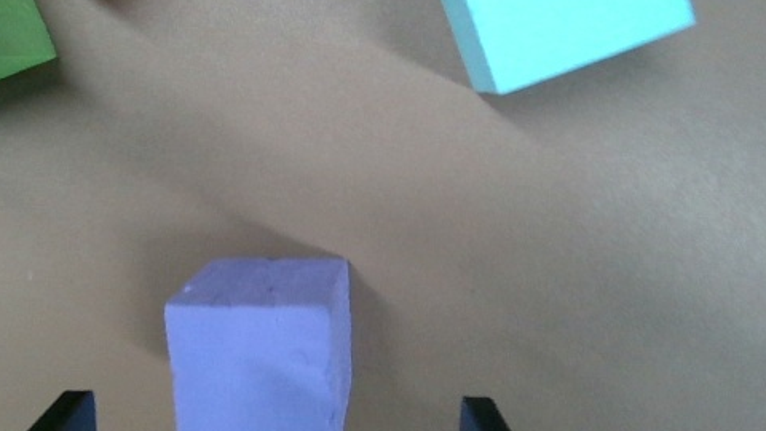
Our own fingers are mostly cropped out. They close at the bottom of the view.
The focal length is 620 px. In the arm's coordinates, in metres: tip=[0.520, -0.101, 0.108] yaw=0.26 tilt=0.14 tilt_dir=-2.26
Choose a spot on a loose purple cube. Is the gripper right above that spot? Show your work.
Loose purple cube: at (259, 355)
Going straight down, the gripper lands at: (305, 345)
Error right in the picture ≈ -0.017 m
Error up in the picture ≈ -0.004 m
Picture right, in the arm's axes = (cos(yaw), sin(yaw)) = (cos(0.26), sin(0.26)) = (0.966, 0.257)
Picture up, in the arm's axes = (-sin(yaw), cos(yaw)) = (-0.257, 0.966)
Move = error right · picture right + error up · picture up = -0.017 · (0.966, 0.257) + (-0.004) · (-0.257, 0.966) = (-0.015, -0.008) m
Goal = tip + move = (0.520, -0.101) + (-0.015, -0.008) = (0.505, -0.109) m
Distance to move = √((-0.015)² + (-0.008)²) = 0.017 m
Lined up (within 0.02 m)? 0.017 < 0.02, so yes
